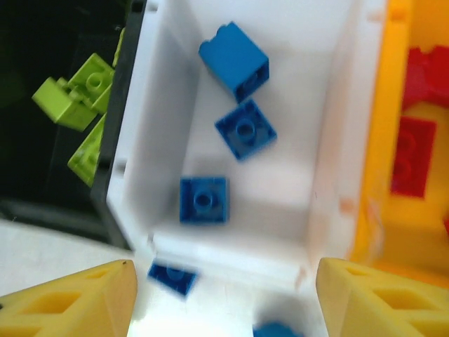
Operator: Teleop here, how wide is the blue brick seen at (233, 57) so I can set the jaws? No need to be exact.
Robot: 3 centimeters.
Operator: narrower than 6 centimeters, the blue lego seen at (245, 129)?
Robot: Yes.
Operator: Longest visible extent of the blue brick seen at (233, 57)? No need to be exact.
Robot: 5 centimeters.
